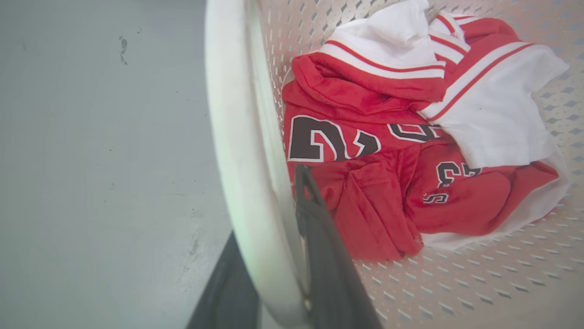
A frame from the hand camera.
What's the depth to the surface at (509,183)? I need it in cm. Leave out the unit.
18.0
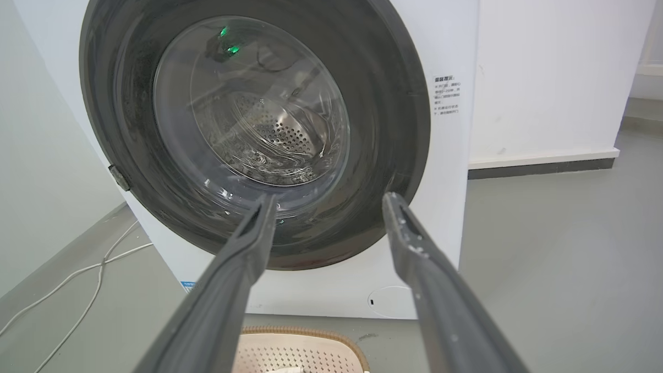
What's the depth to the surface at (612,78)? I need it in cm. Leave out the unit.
77.5
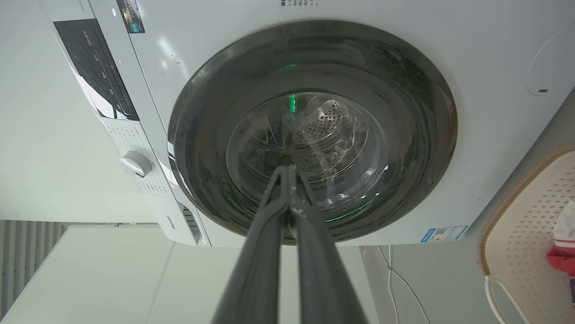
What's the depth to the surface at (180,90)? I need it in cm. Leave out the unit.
34.2
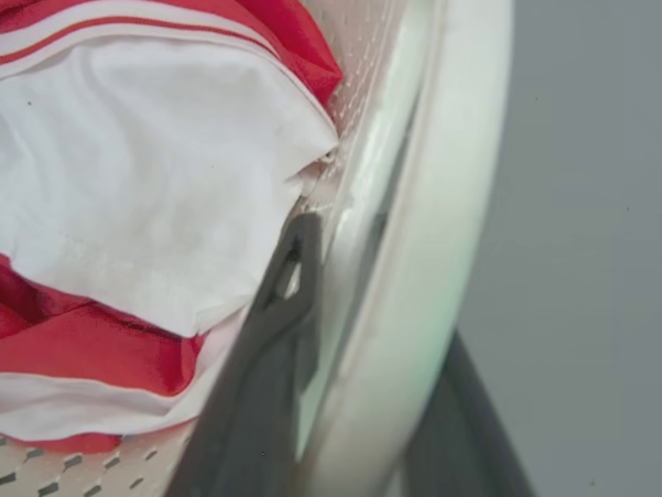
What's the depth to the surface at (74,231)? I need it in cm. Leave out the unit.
18.9
